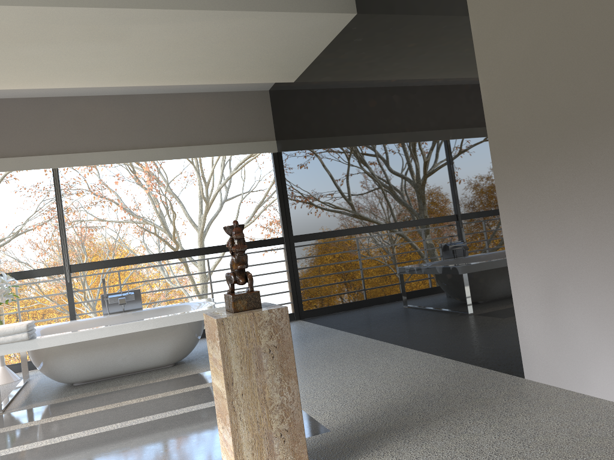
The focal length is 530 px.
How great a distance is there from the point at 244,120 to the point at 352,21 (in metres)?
2.58

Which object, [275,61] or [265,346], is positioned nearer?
[265,346]

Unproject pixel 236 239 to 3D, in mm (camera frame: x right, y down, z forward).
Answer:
(-290, 63, 2191)

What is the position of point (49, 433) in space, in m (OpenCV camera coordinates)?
(-1.59, 1.29, 3.28)

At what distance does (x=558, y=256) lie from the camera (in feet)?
8.90

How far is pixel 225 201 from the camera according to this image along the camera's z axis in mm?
20922

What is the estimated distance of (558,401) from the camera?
2609 millimetres

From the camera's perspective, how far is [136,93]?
6.33 metres

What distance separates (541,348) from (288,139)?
418cm

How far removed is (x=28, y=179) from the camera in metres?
7.76

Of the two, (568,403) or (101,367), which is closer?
(568,403)

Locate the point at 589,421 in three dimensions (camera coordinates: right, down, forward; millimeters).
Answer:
(1229, 857, 2316)

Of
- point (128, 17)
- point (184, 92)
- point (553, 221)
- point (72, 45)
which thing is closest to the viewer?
point (553, 221)

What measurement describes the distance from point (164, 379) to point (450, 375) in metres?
2.34

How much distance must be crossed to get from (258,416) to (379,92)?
115 inches

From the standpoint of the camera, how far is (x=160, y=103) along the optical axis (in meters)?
6.44

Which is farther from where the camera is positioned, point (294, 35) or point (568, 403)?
point (294, 35)

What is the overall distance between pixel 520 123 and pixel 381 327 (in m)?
2.38

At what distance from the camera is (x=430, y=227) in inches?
148

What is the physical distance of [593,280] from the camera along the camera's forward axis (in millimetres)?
2531

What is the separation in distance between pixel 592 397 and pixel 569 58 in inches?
64.6

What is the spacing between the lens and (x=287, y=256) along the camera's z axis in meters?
6.82

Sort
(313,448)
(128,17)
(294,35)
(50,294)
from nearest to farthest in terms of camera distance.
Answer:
(313,448), (128,17), (294,35), (50,294)
